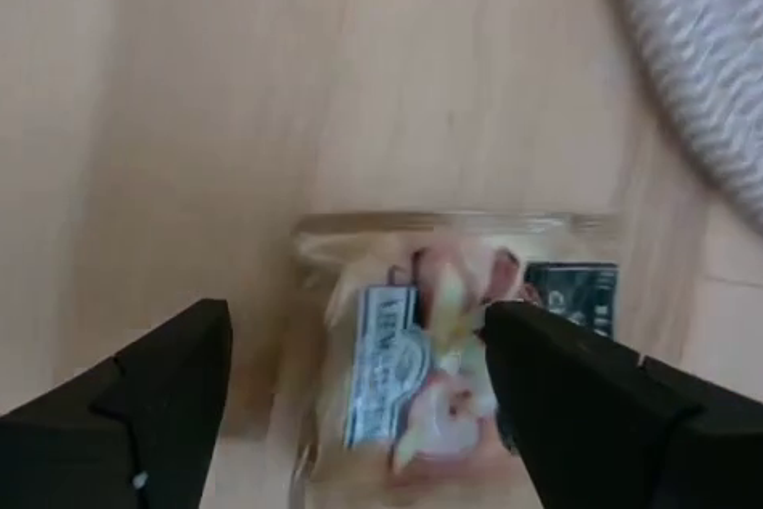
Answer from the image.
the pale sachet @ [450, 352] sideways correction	right by 21mm
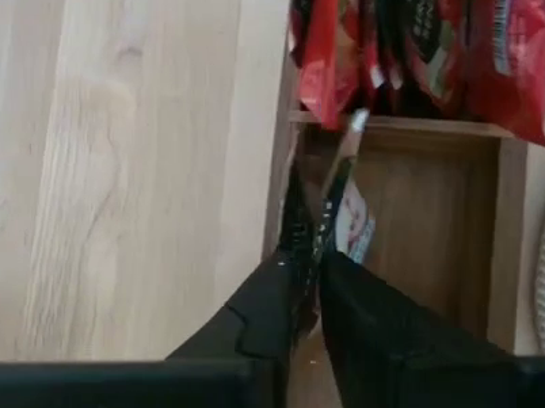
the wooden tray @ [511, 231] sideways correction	right by 88mm
